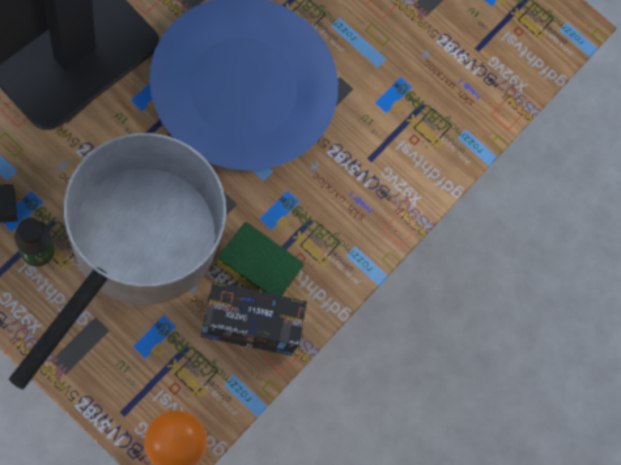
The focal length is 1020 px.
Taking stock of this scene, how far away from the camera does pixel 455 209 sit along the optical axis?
7.746 ft

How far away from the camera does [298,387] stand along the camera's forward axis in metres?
2.18

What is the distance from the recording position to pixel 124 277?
1.34 meters

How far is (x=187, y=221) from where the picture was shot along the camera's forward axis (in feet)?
4.52

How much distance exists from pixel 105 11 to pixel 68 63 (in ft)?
0.34

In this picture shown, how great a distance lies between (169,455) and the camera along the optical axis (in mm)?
1222

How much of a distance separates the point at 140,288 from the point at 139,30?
0.41 m

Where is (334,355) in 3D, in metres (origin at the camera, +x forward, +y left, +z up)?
(2.214, -0.051, -0.268)

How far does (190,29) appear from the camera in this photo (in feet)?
4.75

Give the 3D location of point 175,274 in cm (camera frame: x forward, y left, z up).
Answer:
(135.3, 17.9, -5.7)

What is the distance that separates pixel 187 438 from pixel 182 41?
0.56 m

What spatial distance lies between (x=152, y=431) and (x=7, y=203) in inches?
14.07

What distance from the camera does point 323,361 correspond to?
220.7 centimetres

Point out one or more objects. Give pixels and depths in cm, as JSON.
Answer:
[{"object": "bottle", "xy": [34, 242], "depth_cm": 125.1}, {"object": "pot", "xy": [135, 229], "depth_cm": 136.3}, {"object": "sponge", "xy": [259, 261], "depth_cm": 134.7}, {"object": "box", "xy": [254, 319], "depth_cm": 128.1}]

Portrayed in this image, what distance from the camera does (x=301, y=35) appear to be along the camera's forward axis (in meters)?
1.47
